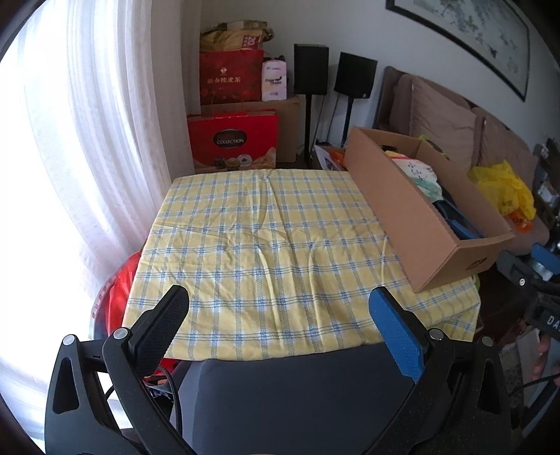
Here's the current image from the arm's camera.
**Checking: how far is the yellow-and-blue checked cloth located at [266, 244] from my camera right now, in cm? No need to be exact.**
33 centimetres.

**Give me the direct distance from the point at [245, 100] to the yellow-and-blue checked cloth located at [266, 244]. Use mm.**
600 millimetres.

